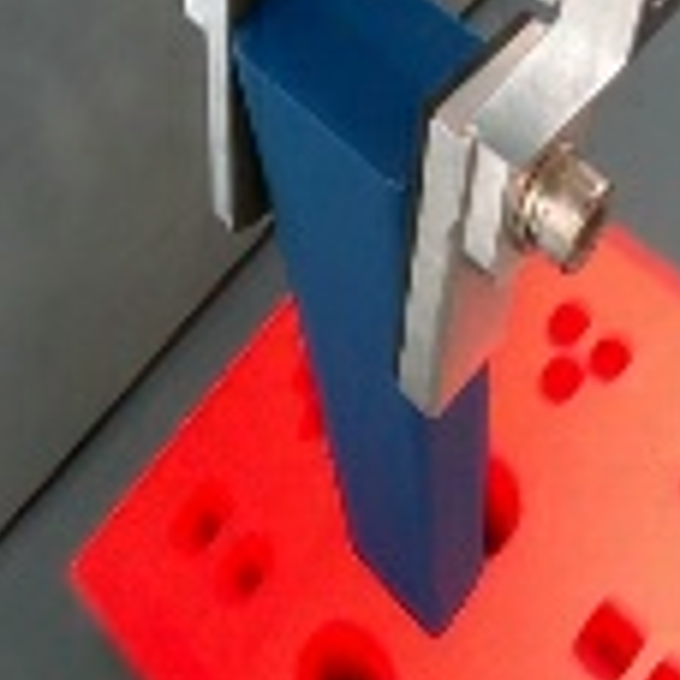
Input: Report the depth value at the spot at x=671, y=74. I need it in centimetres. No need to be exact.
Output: 50 centimeters
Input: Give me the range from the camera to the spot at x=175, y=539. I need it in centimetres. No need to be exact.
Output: 36 centimeters
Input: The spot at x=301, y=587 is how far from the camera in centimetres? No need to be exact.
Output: 35 centimeters
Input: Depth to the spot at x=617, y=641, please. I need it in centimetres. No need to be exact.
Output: 34 centimeters
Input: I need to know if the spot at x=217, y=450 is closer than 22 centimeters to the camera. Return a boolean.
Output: false
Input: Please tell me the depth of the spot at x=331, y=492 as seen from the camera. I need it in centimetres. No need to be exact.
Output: 36 centimeters
